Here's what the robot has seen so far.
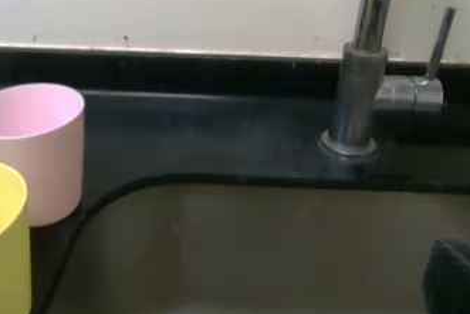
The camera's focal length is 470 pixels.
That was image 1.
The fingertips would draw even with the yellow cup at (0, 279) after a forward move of 8.4 centimeters.
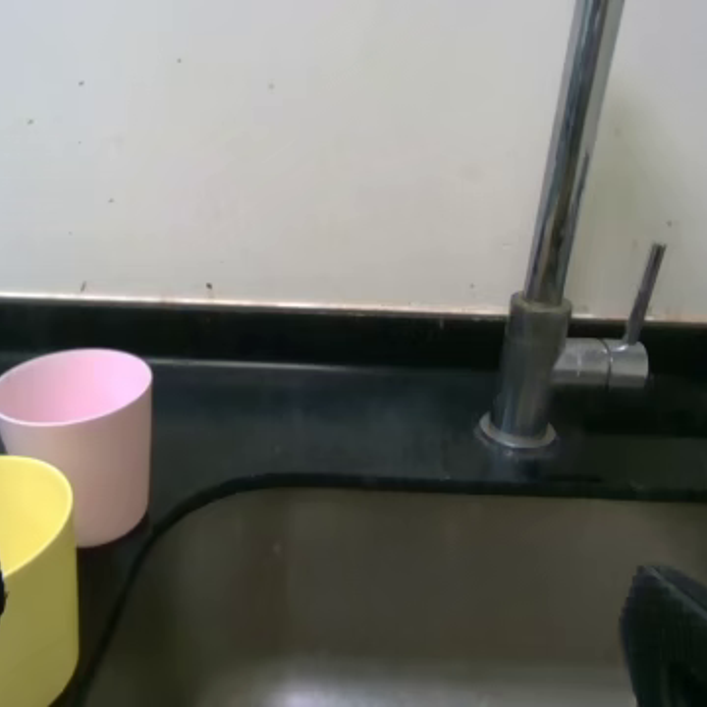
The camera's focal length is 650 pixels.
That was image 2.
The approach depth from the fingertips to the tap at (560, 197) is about 29.5 centimeters.
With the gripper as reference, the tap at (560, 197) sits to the right.
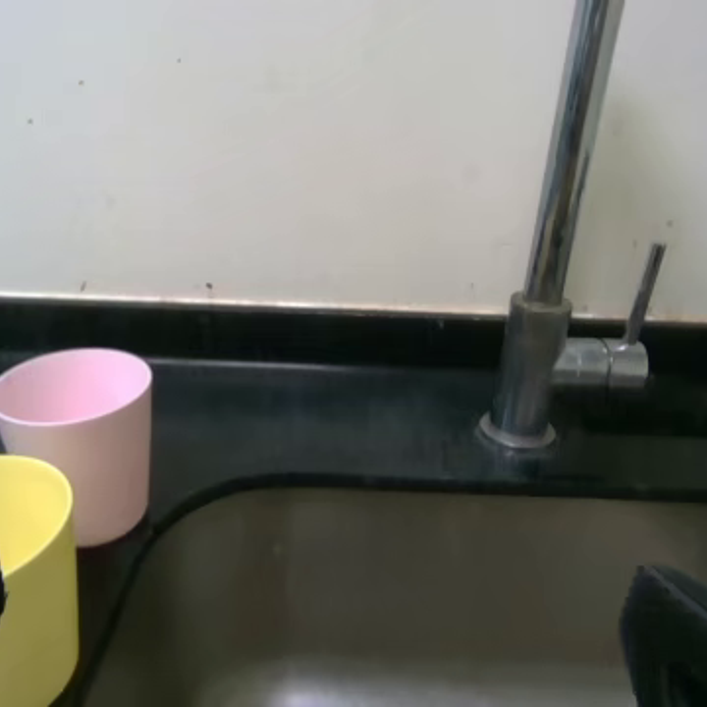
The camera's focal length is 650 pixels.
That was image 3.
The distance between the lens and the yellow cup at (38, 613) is 22.5 centimeters.
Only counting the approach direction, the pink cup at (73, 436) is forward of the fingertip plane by 16.7 centimeters.
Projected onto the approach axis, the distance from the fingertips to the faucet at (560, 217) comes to 29.4 centimeters.
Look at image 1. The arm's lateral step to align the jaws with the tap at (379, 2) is 13.8 centimeters to the right.
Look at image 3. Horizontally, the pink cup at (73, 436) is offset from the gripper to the left.
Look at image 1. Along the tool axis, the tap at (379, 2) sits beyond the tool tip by 29.3 centimeters.
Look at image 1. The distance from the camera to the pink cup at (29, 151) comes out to 29.2 centimeters.
